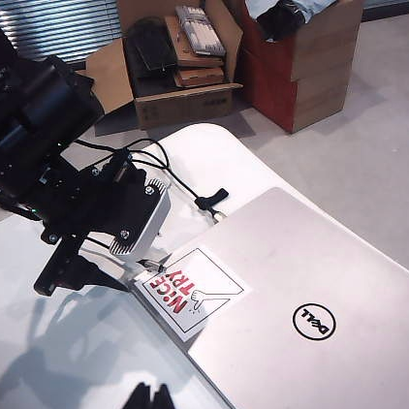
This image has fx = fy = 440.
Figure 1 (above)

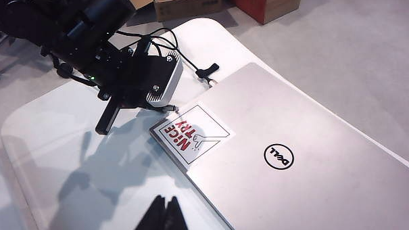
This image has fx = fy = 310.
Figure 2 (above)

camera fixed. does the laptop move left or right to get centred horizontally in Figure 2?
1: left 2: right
1
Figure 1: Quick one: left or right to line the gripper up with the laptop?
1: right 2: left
1
